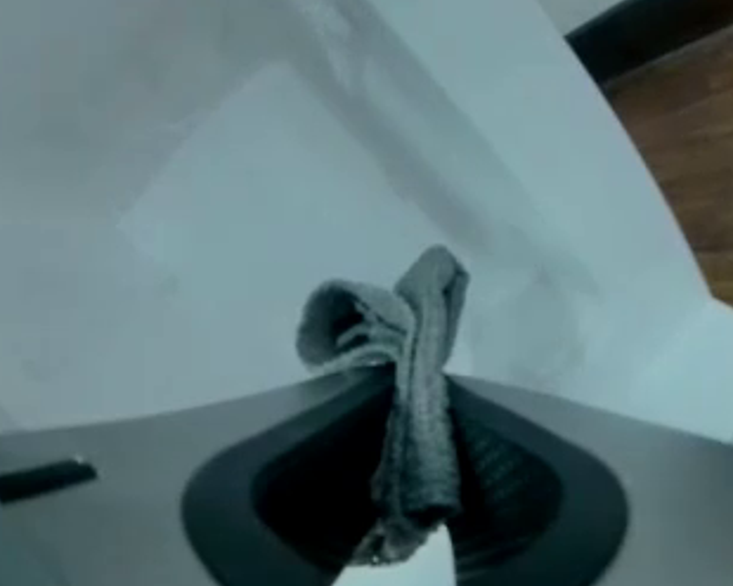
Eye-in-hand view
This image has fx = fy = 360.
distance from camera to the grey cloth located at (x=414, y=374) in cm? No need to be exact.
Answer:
10
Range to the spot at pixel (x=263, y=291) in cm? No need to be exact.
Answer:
28
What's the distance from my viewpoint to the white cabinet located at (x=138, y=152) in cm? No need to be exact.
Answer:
24
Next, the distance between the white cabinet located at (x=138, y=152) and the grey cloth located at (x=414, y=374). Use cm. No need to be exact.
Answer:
27
